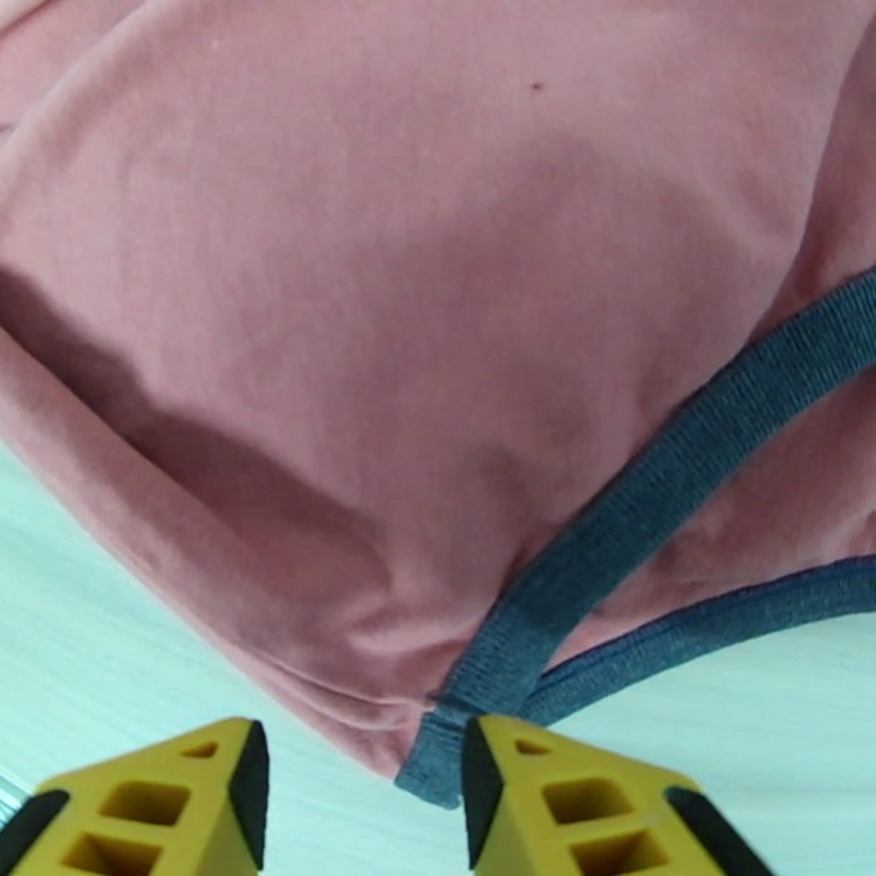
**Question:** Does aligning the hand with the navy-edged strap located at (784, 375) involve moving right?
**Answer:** Yes.

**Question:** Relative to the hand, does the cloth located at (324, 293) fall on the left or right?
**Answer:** Left.

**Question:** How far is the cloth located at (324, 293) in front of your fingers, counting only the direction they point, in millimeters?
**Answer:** About 56 millimeters.

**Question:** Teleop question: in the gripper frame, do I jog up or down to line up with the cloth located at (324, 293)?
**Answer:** Up.

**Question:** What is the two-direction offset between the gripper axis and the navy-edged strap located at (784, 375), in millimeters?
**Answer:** Right 76 millimeters; up 53 millimeters.

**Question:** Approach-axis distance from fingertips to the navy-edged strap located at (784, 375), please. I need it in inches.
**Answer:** About 1.3 inches.

